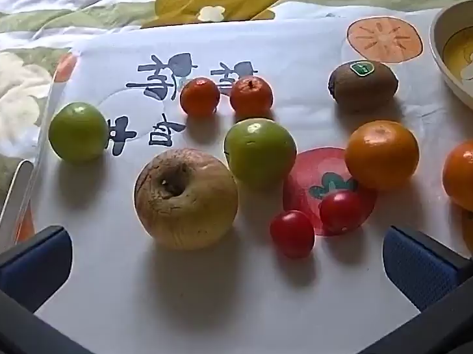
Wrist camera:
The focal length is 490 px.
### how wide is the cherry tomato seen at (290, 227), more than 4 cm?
no

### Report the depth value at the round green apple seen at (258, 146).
around 35.9 cm

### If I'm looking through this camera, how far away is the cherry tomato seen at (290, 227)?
around 33.4 cm

